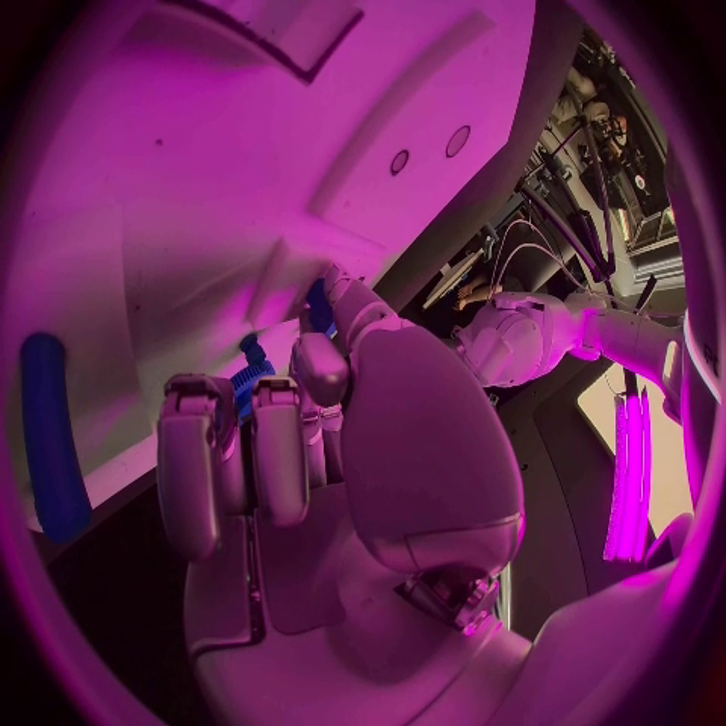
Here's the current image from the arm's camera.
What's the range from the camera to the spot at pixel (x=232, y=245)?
0.068 m
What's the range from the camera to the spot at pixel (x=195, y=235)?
0.052 m
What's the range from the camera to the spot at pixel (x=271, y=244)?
0.084 m
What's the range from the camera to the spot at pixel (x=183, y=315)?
0.072 m
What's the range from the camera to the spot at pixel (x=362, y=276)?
0.168 m
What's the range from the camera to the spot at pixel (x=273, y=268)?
0.094 m
